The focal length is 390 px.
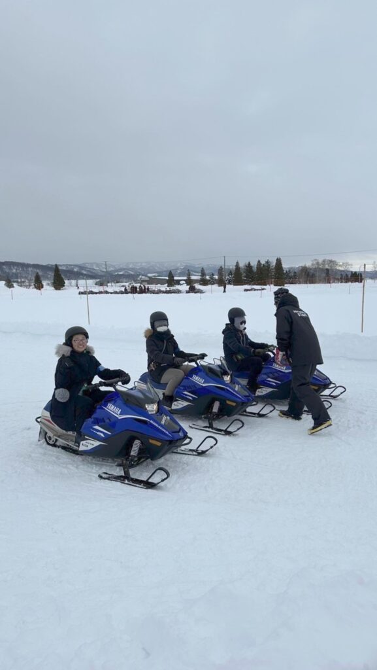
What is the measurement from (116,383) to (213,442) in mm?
1569

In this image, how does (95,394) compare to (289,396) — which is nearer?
(95,394)

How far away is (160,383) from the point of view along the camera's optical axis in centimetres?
624

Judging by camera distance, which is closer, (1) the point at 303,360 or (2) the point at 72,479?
(2) the point at 72,479

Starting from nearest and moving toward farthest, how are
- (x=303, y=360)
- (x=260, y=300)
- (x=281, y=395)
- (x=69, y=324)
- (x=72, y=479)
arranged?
(x=72, y=479), (x=303, y=360), (x=281, y=395), (x=69, y=324), (x=260, y=300)

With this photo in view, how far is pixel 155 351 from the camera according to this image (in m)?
6.20

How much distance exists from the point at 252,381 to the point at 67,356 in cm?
331

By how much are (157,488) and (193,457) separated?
84 cm

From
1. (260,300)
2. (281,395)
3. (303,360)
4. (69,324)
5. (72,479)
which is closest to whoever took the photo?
(72,479)

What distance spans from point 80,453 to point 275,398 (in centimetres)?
342

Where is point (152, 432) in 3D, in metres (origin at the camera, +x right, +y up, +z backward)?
(-0.39, -1.04, -4.23)

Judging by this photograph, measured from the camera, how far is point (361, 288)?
122 ft

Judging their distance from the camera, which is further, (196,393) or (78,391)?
(196,393)

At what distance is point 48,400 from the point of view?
7086 millimetres

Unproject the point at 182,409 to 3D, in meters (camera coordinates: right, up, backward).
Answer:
(-0.09, -1.13, -6.03)

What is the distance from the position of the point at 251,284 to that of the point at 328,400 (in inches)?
2131

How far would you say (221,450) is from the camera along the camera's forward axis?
4934 mm

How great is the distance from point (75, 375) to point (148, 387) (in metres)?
0.87

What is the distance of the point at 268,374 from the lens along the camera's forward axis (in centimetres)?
664

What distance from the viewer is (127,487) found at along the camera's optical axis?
402 centimetres

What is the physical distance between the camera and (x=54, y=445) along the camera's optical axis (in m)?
5.05

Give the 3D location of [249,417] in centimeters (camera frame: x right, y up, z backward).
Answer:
(97, -131, -625)

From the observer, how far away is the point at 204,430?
5664 millimetres
